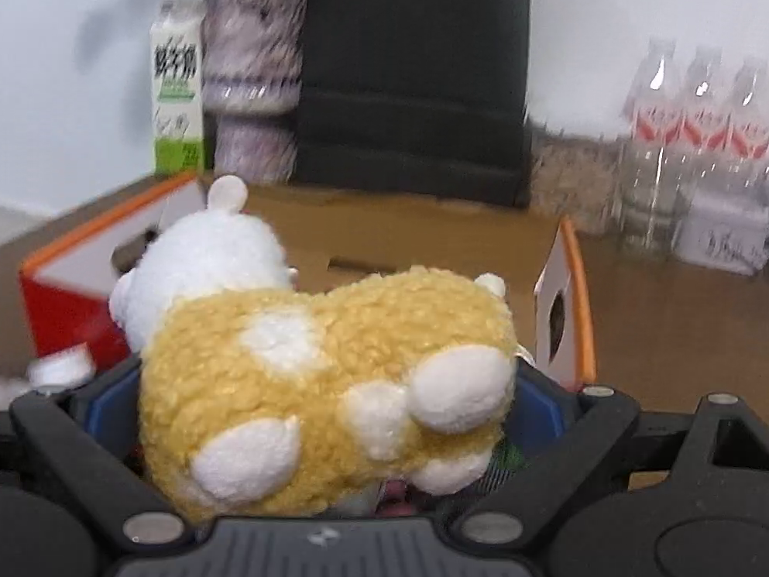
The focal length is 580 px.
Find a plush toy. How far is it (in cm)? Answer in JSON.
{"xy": [279, 400], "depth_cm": 10.8}
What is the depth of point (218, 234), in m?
0.161
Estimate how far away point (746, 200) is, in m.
0.531
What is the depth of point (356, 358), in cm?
11.5
